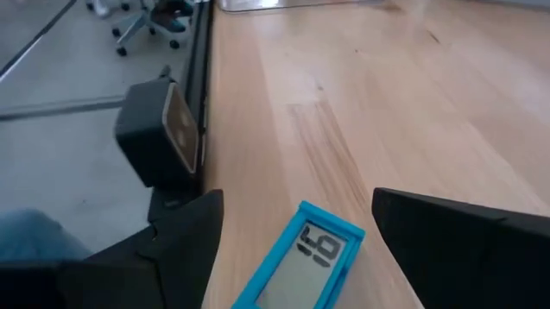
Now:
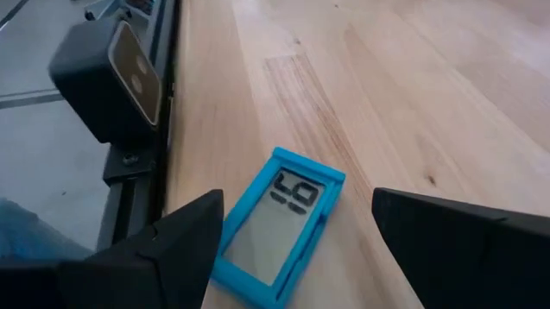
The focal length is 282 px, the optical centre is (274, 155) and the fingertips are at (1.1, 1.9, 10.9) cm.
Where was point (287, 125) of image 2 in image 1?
[310, 173]
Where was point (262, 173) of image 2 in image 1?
[290, 226]
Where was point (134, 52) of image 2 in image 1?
[180, 109]
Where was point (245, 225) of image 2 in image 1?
[276, 273]
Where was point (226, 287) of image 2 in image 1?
out of view
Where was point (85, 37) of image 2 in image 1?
[142, 100]
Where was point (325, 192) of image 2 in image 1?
[346, 246]
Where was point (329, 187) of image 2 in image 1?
[350, 243]
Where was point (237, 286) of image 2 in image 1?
out of view
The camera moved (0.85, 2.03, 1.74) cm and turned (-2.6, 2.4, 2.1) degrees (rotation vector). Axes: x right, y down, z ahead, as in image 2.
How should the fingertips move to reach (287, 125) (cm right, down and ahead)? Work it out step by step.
Same point in image 1: (310, 173)
Lens distortion: small
Corrected for the turn = (310, 173) rotated by (2.6, -2.4, -2.1) degrees = (298, 159)
Shift in y = 159 - 125 = 34 px
Pixels from centre = 159 - 155 = 4 px
Depth = (focal length * move down - pixels from centre * move ahead) / shift = (282 * 2.03 - 4 * 1.74) / 34 = (572.46 - 6.96) / 34 = 565.5 / 34 = 16.6 cm
Right of the camera = (x - centre x) * depth / focal length = (287 - 274) * 16.6 / 282 = 0.8 cm
Down from the camera = (y - centre y) * depth / focal length = (125 - 155) * 16.6 / 282 = -1.8 cm
From the fingertips = (right, down, depth) - fingertips = (0.8, -1.8, 16.6) - (1.1, 1.9, 10.9) = (-0.3, -3.7, 5.7) cm
Between the fingers? no
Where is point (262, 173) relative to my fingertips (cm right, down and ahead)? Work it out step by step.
Same point in image 1: (290, 226)
Lens distortion: small
Corrected for the turn = (290, 226) rotated by (2.6, -2.4, -2.1) degrees = (280, 212)
Shift in y = 212 - 173 = 39 px
Pixels from centre = 212 - 155 = 57 px
Depth = (focal length * move down - pixels from centre * move ahead) / shift = (282 * 2.03 - 57 * 1.74) / 39 = (572.46 - 99.18) / 39 = 473.28 / 39 = 12.1 cm
Right of the camera = (x - centre x) * depth / focal length = (262 - 274) * 12.1 / 282 = -0.5 cm
Down from the camera = (y - centre y) * depth / focal length = (173 - 155) * 12.1 / 282 = 0.8 cm
From the fingertips = (right, down, depth) - fingertips = (-0.5, 0.8, 12.1) - (1.1, 1.9, 10.9) = (-1.6, -1.1, 1.2) cm
Between the fingers? maybe
